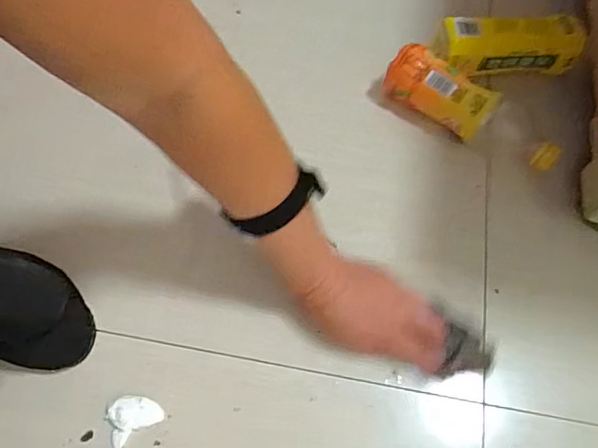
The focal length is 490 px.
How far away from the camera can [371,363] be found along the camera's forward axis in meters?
0.453

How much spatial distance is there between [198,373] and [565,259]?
1.280ft

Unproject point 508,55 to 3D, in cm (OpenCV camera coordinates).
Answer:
(24.6, -19.8, 56.6)

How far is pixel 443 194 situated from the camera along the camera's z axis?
0.532 metres

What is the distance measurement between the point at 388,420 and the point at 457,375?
76mm

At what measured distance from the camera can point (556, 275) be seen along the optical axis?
498 mm

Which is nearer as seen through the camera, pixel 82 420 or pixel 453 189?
pixel 82 420

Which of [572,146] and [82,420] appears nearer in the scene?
[82,420]

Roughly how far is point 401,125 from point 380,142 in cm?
3.7

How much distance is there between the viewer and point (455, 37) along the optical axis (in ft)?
1.827

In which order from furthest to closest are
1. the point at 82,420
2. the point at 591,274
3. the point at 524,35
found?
the point at 524,35, the point at 591,274, the point at 82,420

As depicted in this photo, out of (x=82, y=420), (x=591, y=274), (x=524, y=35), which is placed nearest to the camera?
(x=82, y=420)

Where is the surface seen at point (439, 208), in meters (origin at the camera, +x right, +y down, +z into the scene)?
(0.152, -0.017, 0.523)

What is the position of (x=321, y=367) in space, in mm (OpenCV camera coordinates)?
(22, 134, 453)

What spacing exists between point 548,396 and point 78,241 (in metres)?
0.482

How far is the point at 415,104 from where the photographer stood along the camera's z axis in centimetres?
56.0

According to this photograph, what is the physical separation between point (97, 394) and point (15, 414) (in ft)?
0.233

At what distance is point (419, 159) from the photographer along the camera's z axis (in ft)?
1.808

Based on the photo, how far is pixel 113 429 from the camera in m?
0.422

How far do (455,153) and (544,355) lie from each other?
0.764 feet

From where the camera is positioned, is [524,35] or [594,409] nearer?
[594,409]

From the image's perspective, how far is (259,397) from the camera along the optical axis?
1.450 ft

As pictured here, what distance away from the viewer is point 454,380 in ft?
1.456
